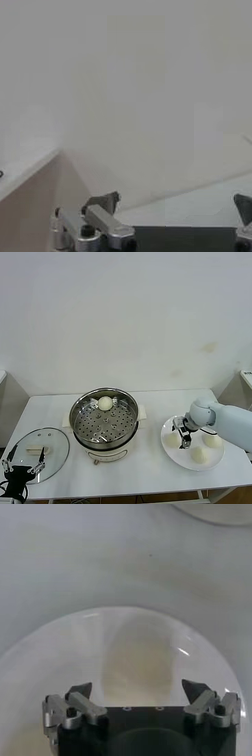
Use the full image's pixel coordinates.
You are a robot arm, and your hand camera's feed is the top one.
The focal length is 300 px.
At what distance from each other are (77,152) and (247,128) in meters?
0.42

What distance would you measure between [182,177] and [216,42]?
0.33 metres

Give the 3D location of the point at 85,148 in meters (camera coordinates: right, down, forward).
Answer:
(-0.096, 0.055, 0.755)

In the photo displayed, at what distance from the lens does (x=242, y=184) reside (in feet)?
2.10

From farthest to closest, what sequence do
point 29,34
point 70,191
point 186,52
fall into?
point 70,191 > point 29,34 > point 186,52

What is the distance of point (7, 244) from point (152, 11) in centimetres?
71.8

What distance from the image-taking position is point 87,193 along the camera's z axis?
781 mm

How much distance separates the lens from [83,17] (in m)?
0.69

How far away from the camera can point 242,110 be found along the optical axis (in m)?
0.66

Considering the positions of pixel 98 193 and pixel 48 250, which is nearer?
pixel 98 193

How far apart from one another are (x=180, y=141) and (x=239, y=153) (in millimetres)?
143

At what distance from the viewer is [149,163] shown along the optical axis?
73.1cm

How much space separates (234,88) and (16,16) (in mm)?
525

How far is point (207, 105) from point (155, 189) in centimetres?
24.5

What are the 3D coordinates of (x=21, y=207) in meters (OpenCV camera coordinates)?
(-0.271, 0.213, 0.825)

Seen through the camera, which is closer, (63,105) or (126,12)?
(126,12)

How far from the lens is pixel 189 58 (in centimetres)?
65.8

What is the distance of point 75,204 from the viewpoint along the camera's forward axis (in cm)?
79.5

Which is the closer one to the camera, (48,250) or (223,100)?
(223,100)

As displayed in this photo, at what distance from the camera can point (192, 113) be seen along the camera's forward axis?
68.2 cm

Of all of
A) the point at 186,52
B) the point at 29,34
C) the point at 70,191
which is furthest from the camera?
the point at 70,191

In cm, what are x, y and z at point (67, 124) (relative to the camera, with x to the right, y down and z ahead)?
(-13.9, -0.3, 75.1)

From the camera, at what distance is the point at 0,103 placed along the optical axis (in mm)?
773
